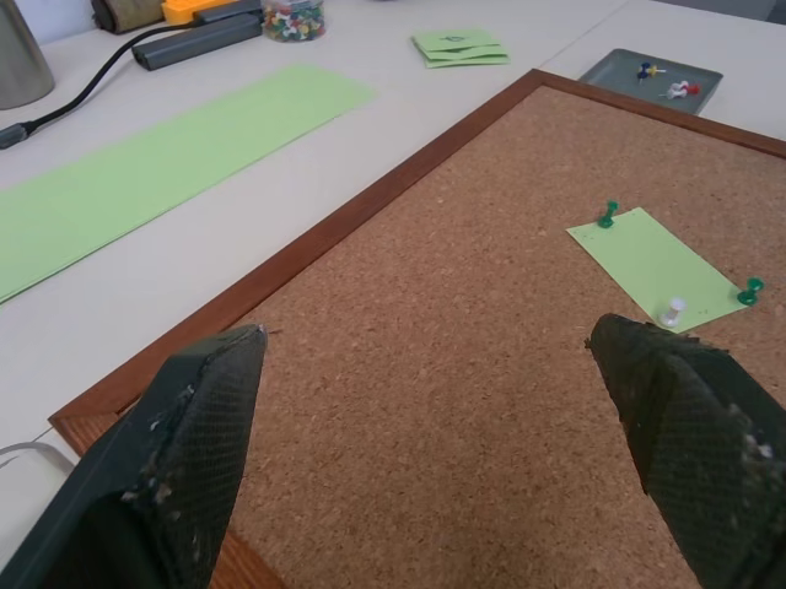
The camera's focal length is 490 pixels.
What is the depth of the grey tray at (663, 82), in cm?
37.2
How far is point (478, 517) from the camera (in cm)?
15.9
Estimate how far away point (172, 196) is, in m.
0.295
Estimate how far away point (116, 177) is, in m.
0.310
